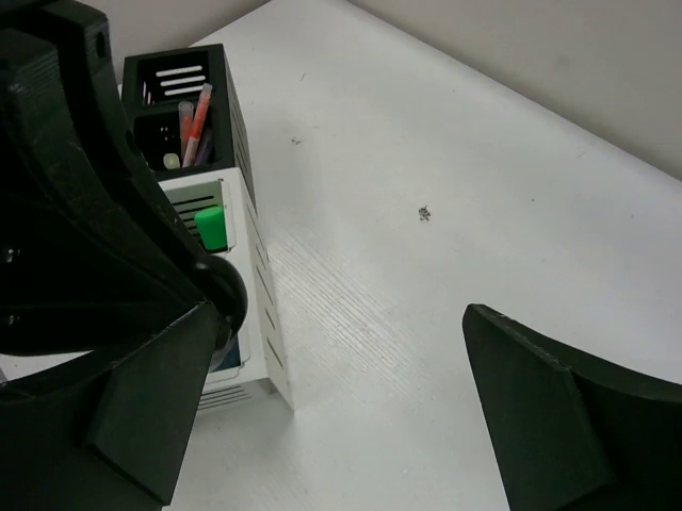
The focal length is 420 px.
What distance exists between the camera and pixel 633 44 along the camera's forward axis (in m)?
0.47

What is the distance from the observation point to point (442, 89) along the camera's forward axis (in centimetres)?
60.3

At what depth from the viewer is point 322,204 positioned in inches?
19.82

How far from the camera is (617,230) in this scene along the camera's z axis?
47.5 cm

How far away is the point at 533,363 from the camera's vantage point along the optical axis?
0.10 metres

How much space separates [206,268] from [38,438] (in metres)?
0.10

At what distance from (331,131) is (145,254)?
1.523 ft

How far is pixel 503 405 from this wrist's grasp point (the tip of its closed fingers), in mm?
61

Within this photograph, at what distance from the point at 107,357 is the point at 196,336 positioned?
38mm

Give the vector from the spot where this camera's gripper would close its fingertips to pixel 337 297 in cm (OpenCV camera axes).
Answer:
(0.0, 2.5, 29.2)

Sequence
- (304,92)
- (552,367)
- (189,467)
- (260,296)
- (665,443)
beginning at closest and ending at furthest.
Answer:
1. (665,443)
2. (552,367)
3. (260,296)
4. (189,467)
5. (304,92)

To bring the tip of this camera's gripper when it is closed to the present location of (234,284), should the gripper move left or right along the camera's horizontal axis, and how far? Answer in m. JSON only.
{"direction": "left", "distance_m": 0.040}

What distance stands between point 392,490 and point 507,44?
22.38 inches

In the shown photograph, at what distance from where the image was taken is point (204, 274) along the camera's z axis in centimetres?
15.8

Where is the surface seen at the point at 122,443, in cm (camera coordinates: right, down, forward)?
(-4.5, 4.0, 8.7)

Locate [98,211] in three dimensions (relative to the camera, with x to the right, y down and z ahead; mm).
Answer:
(-68, -12, 119)

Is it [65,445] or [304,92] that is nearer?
[65,445]

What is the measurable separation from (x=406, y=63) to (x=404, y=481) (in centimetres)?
56.1

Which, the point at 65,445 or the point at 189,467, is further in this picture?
the point at 189,467

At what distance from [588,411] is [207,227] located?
315mm

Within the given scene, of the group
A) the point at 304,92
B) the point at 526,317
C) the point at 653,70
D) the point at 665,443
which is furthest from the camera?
the point at 304,92

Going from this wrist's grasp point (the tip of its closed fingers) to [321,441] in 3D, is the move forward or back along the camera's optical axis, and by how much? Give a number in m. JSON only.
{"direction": "forward", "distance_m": 0.222}

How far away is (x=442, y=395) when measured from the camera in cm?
38.8

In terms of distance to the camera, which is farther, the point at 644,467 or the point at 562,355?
the point at 562,355

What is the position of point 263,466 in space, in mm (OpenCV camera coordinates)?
(-64, 185, 361)

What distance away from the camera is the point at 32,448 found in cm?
6.3

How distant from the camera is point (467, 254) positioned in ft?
1.52
